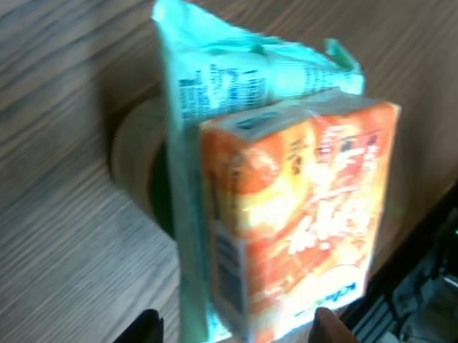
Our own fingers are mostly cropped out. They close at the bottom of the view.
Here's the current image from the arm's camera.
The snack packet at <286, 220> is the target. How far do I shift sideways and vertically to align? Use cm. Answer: Right 1.6 centimetres, up 2.2 centimetres.
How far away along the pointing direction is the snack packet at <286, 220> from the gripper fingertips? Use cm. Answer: 1.8 centimetres.
